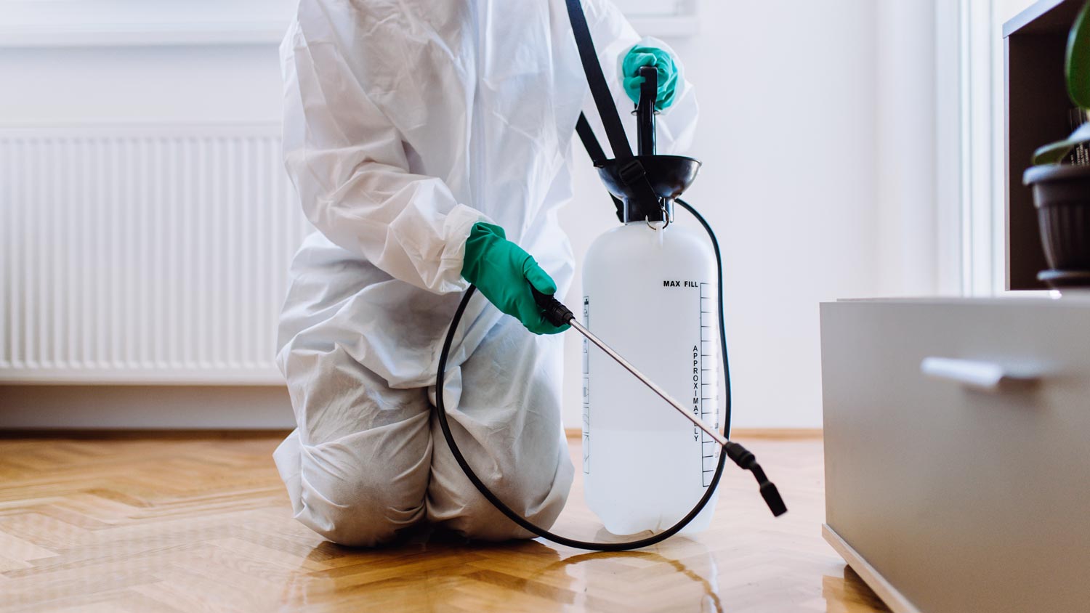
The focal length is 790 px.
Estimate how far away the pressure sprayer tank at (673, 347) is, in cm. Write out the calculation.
Edge pixels: (642, 221), (646, 532)
Real size ≈ 38.5 cm
Apparent size = √((646 − 642)² + (532 − 221)²) = 311 px
Distance from the camera = focal length × real size / apparent size = 790 × 38.5 / 311 = 97.8 cm
